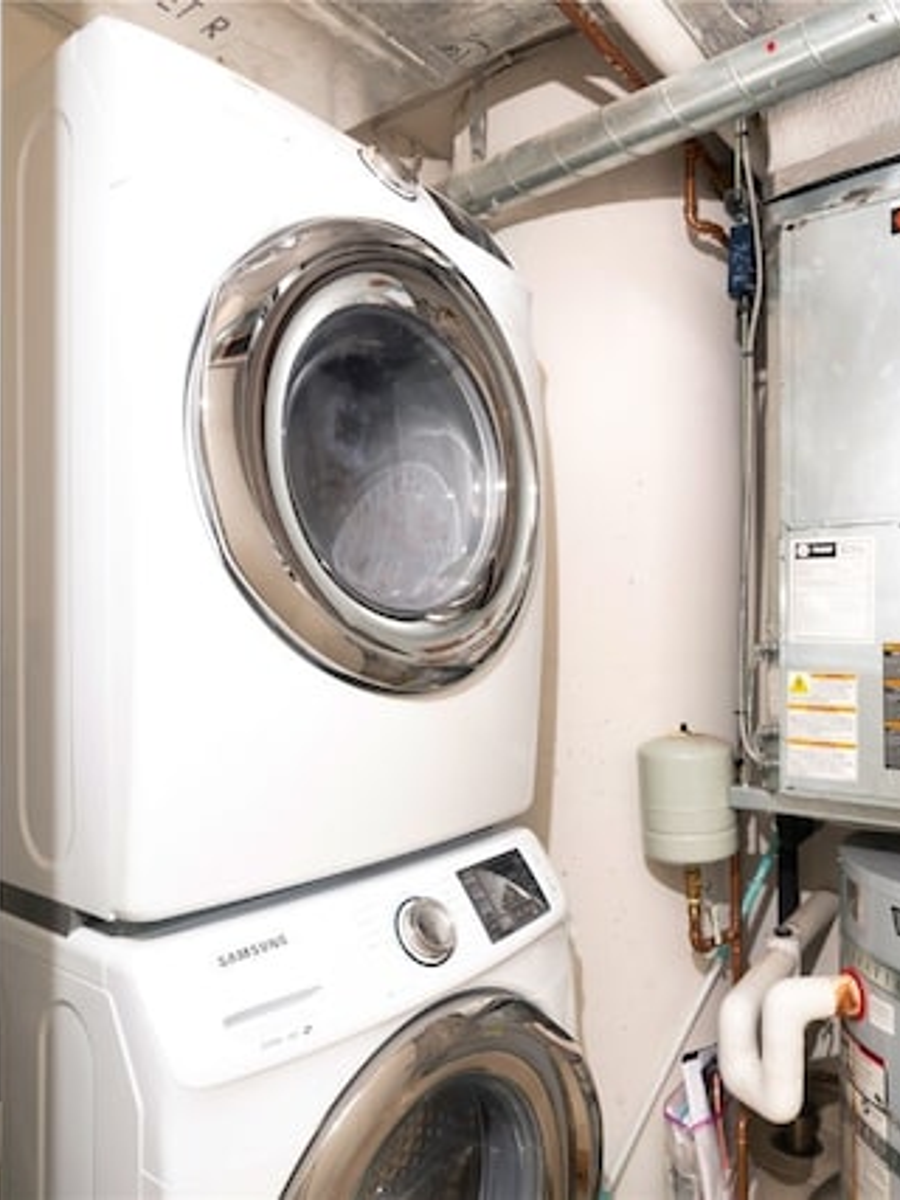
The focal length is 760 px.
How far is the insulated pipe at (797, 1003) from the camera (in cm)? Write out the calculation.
Edge pixels: (837, 897), (725, 1090)
Real size ≈ 35.8 cm
Size in the image = sqrt((837 - 725)^2 + (1090 - 897)^2) = 223 px
Depth = focal length * real size / size in the image = 760 * 35.8 / 223 = 122.0 cm
